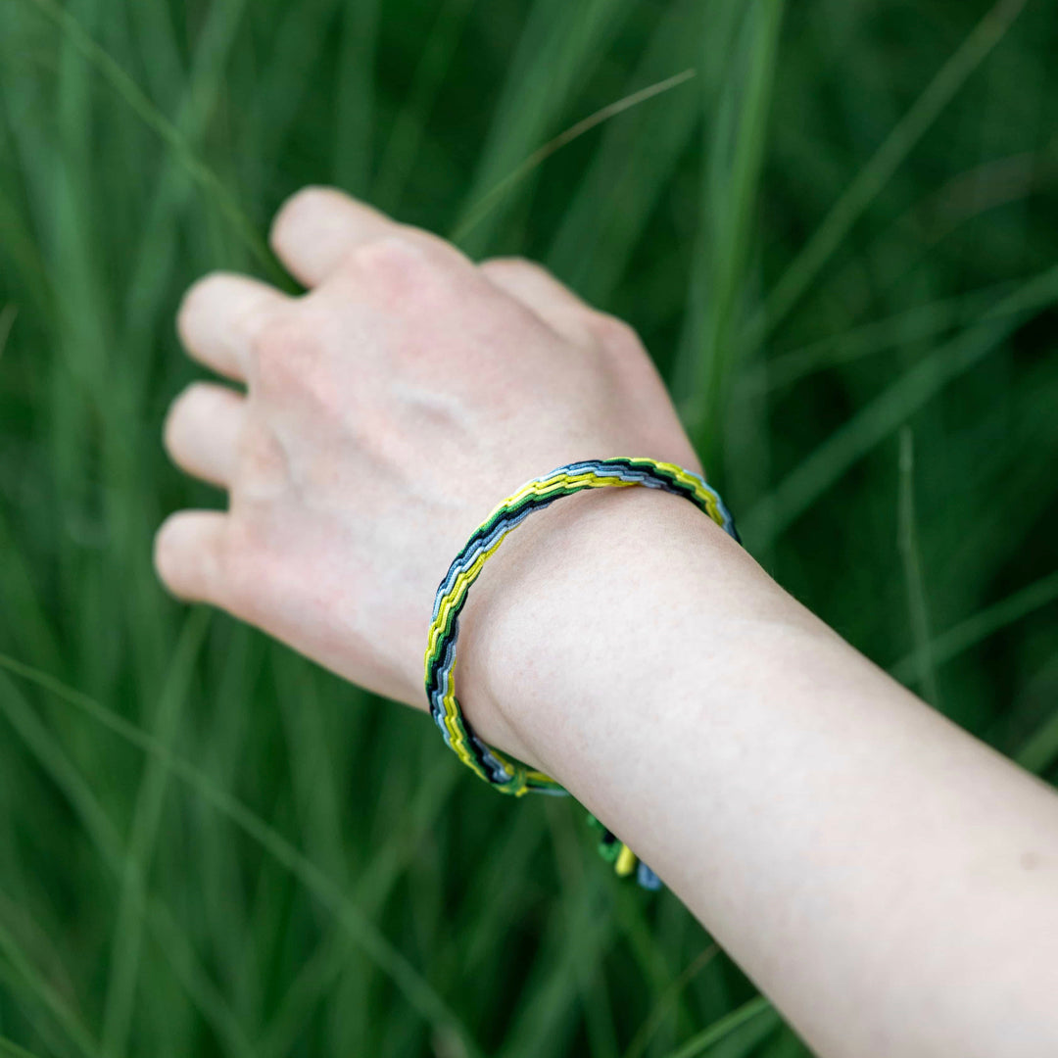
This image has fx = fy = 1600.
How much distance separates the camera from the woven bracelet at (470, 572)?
I'd estimate 29 centimetres.
